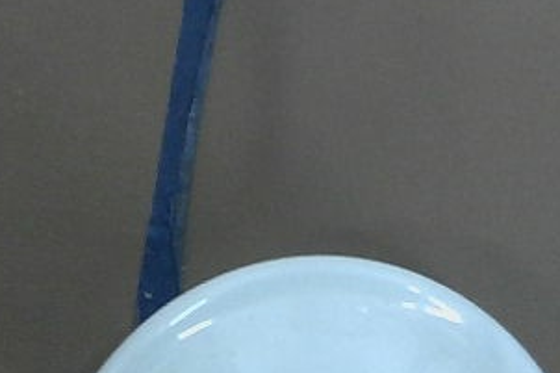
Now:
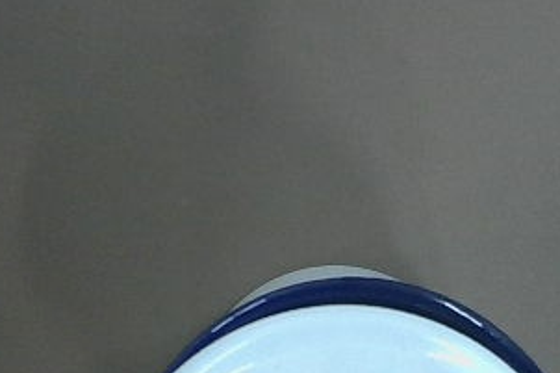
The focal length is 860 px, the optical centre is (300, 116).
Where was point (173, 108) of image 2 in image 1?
out of view
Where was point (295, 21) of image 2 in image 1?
out of view
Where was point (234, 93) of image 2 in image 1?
out of view
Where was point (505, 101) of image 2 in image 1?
out of view
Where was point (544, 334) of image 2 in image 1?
out of view
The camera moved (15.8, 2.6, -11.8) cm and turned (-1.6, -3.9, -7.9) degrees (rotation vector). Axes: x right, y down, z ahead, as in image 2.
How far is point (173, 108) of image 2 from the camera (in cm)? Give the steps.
Match in image 1: out of view, so can't triangulate
Depth by eye ≈ 30.8 cm
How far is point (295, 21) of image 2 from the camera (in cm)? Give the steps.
Match in image 1: out of view, so can't triangulate
Depth by eye ≈ 30.9 cm
